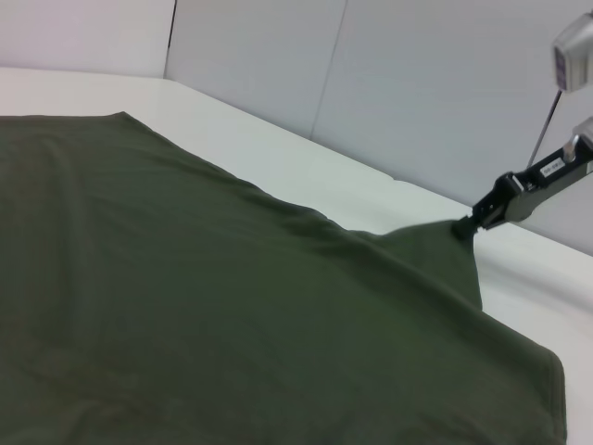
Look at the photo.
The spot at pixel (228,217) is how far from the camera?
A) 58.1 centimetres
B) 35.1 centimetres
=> A
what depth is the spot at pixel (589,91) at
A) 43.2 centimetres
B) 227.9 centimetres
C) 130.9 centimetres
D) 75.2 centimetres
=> D
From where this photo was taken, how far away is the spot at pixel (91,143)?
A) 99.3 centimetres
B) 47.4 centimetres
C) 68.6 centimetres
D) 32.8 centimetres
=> C
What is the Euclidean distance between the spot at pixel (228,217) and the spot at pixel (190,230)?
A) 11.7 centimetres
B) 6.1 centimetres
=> B
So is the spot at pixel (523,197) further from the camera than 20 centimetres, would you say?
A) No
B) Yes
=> B
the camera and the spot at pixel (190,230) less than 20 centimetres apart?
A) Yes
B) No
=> B
